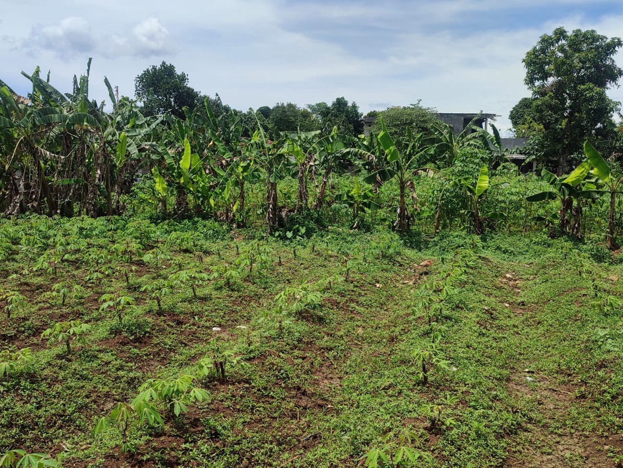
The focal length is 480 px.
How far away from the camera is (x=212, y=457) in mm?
3564

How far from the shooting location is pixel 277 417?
415 cm

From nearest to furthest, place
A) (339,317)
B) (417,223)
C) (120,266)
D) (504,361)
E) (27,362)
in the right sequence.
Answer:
(27,362) → (504,361) → (339,317) → (120,266) → (417,223)

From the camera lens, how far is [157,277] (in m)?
7.79

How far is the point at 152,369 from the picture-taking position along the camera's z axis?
488cm

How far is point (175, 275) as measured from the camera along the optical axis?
669 centimetres

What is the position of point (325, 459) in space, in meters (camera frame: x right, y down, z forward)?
(0.11, 1.71, 3.67)

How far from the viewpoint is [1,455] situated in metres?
3.55

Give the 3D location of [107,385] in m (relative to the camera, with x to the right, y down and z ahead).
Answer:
(-1.89, 1.40, 4.51)

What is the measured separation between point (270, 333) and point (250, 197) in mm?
8582

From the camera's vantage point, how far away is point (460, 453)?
12.1 ft

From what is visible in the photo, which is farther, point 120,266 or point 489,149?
point 489,149

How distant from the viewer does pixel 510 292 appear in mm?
7976

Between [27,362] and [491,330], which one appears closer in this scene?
[27,362]

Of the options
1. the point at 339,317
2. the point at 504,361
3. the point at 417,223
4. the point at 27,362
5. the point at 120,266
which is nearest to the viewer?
the point at 27,362

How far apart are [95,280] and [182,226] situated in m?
4.70

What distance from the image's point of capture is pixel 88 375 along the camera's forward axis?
459cm

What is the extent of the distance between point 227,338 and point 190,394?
2037mm

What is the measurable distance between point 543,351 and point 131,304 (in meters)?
5.13

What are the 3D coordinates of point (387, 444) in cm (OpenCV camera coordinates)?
(57, 159, 364)

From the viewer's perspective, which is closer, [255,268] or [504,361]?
[504,361]

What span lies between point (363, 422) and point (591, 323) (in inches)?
141

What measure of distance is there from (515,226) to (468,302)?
236 inches
